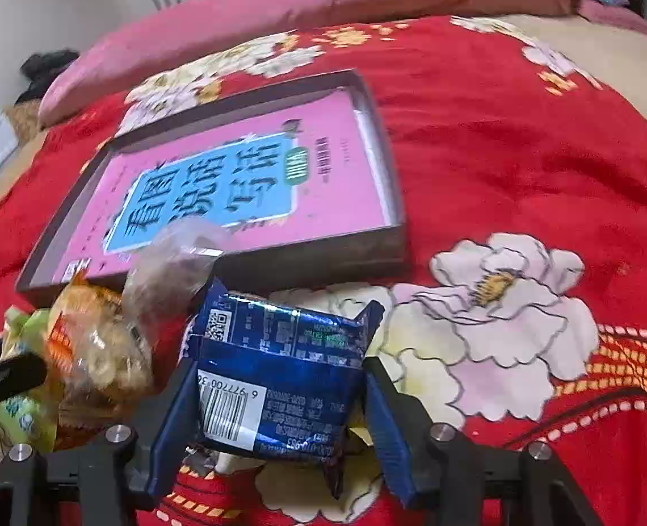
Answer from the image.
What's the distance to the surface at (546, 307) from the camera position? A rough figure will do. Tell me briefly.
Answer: The distance between the lens and the surface at (546, 307) is 14 cm.
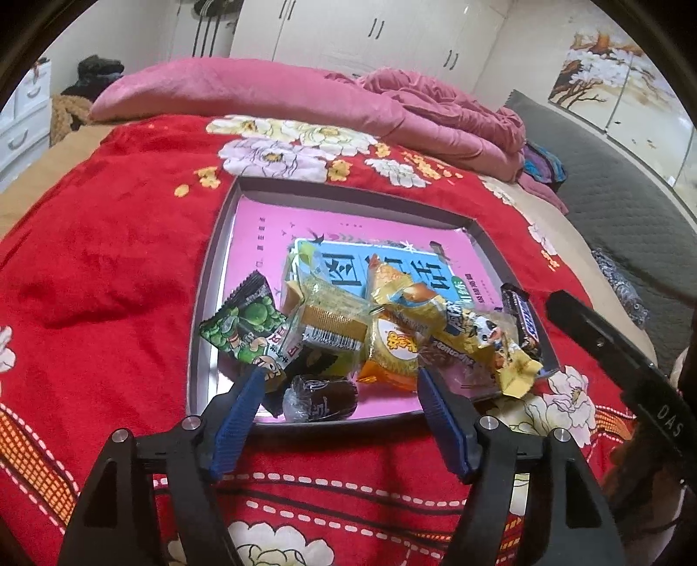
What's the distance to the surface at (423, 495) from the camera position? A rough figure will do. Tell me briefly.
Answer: The distance between the lens and the surface at (423, 495) is 13 cm.
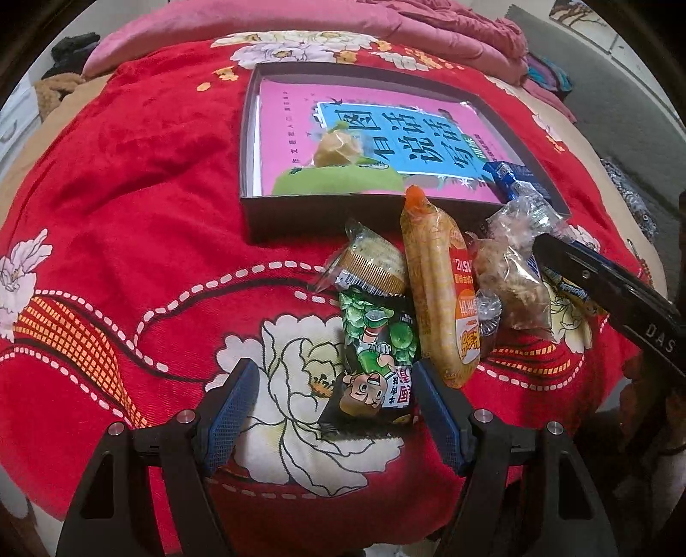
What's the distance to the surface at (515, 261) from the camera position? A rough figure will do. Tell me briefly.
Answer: The distance between the lens and the surface at (515, 261) is 12 cm.
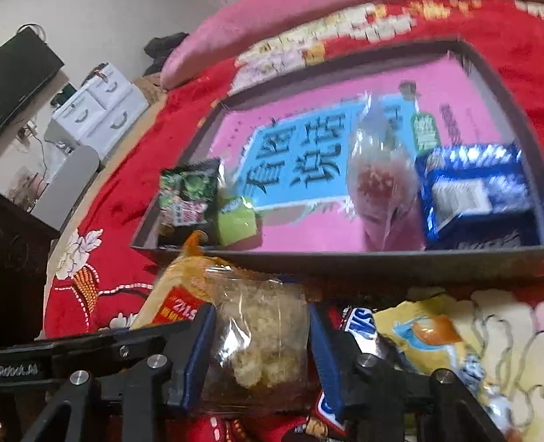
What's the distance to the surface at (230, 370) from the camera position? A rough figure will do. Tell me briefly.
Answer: The distance between the lens and the surface at (230, 370) is 9 cm.
